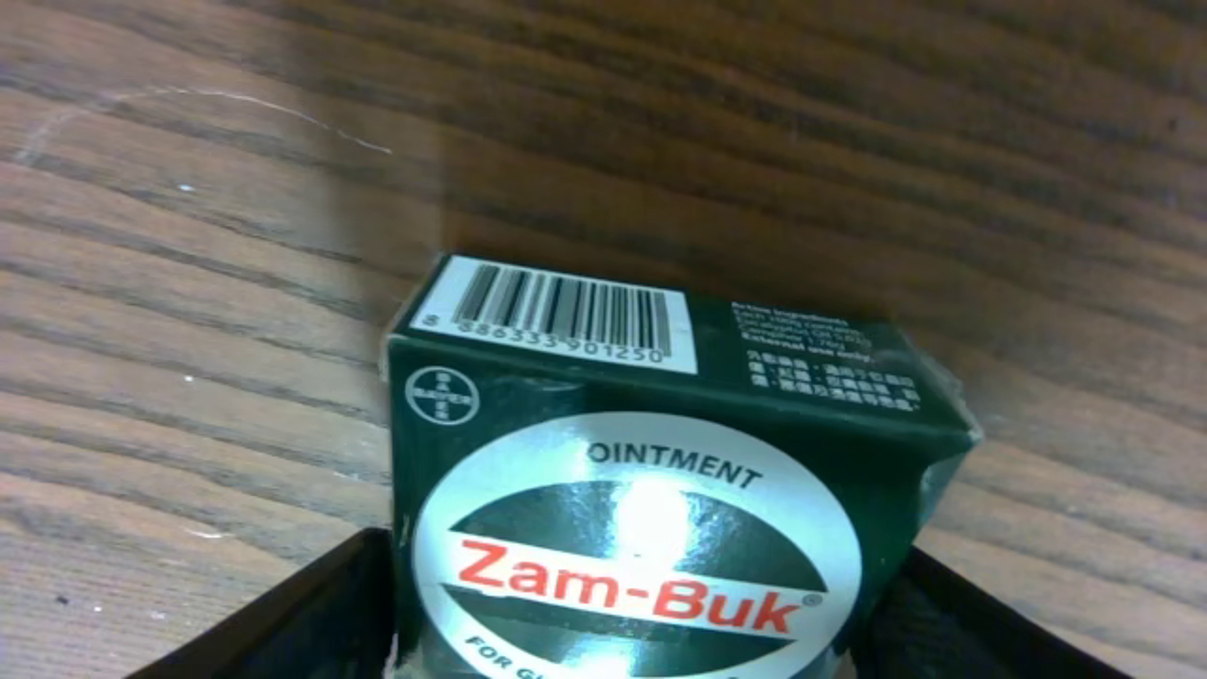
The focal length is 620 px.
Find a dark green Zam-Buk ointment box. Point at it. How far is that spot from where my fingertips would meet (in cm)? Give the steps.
Where the fingertips would meet: pixel (601, 558), depth: about 9.5 cm
Dark green Zam-Buk ointment box: pixel (681, 451), depth: about 6.4 cm
Forward = object depth - fingertip depth = 6.4 - 9.5 = -3.1 cm
Right of the fingertips: about 0.9 cm
Down from the fingertips: about -2.2 cm
Distance = sqrt(forward^2 + right^2 + down^2) = sqrt((-3.1)^2 + 0.9^2 + (-2.2)^2) = 3.9 cm
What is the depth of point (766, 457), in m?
0.064
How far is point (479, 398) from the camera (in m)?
0.062
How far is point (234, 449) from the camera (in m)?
0.103
